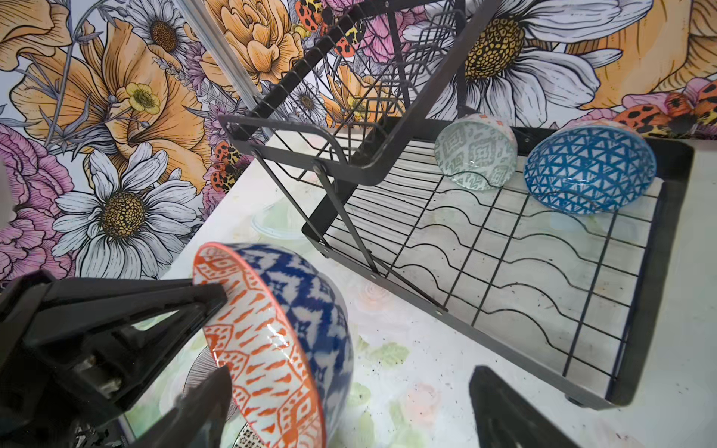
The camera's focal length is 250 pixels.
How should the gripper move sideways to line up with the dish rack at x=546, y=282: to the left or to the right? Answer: right
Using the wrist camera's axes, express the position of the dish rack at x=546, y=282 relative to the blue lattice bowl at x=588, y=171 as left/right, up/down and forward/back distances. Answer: 82 millimetres left, then 131 millimetres down, then 34 millimetres back
